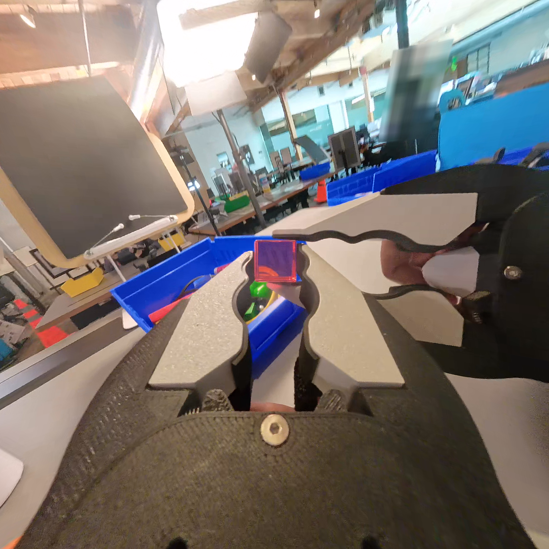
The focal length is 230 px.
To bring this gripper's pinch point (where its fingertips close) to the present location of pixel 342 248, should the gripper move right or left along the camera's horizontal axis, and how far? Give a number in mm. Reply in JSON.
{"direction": "right", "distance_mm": 139}

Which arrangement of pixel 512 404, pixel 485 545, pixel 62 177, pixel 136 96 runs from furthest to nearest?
pixel 136 96, pixel 62 177, pixel 512 404, pixel 485 545

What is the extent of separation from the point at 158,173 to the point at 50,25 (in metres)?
4.42

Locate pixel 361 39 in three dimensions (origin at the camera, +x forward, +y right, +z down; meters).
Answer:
(4.983, 1.877, -5.088)

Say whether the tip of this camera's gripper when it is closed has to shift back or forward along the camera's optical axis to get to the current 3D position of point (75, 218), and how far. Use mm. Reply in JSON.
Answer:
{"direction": "forward", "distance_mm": 354}

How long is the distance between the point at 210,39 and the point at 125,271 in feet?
5.96

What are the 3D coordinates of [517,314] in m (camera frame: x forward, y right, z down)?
(0.097, 0.102, 0.017)

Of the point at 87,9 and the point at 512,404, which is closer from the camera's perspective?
the point at 512,404

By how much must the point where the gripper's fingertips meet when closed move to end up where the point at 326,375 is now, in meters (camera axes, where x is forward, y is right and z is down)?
(-0.084, 0.015, 0.046)

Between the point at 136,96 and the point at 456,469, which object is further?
the point at 136,96

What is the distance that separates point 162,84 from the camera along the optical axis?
4030 mm

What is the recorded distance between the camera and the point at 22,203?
0.47 metres

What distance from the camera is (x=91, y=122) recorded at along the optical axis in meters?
0.54

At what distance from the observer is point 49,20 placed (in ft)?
9.28

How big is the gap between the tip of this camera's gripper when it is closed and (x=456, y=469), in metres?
0.12

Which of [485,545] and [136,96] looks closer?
[485,545]

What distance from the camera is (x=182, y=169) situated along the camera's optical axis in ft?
10.04

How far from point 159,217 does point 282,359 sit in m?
0.49

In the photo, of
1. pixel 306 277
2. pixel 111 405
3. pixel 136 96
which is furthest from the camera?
pixel 136 96

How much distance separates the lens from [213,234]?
75.05 inches

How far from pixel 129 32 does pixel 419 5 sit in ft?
16.57

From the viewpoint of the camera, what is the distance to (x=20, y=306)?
2.60 metres

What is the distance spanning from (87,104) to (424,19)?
669.6 cm

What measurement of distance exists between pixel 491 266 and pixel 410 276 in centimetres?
5.4

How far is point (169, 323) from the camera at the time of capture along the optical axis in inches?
3.22

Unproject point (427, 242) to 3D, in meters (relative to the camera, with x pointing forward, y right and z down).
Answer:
(0.110, 0.073, -0.016)

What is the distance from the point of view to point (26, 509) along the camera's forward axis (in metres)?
0.21
